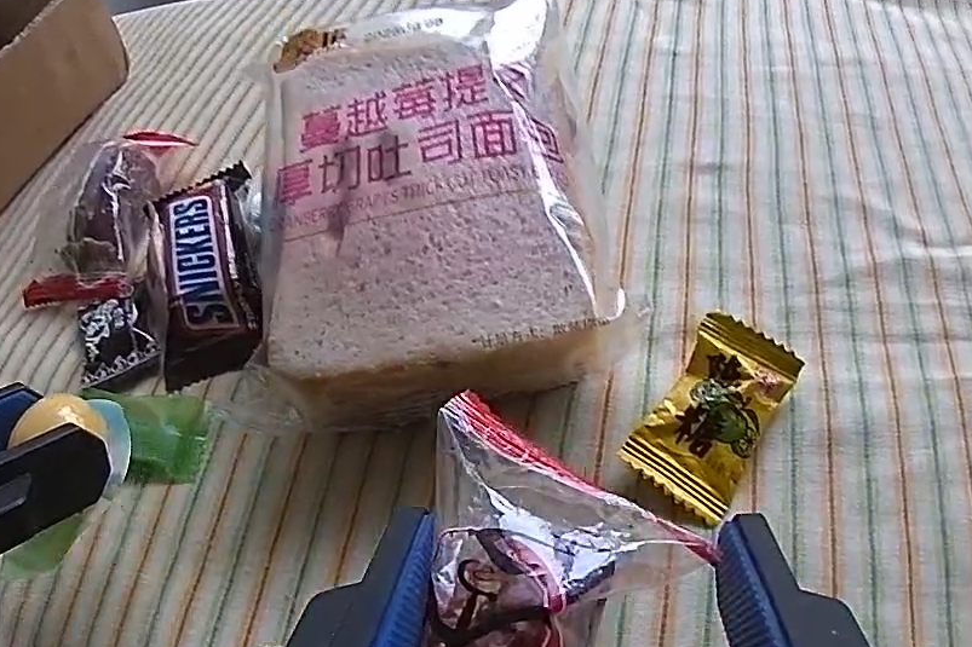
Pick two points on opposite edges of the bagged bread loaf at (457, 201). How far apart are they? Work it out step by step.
Physical span ≈ 8.2 cm
Opposite edges: (264, 244), (588, 173)
Span in the image = √((588 - 264)² + (244 - 173)²) = 332 px
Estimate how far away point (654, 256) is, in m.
0.216
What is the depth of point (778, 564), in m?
0.100
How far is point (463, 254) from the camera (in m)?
0.168
